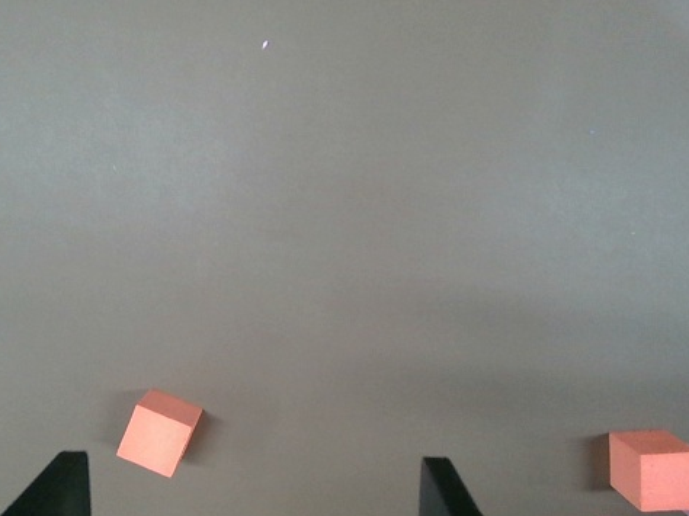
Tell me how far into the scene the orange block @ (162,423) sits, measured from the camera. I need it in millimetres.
576 mm
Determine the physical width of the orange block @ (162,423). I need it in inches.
2.4 in
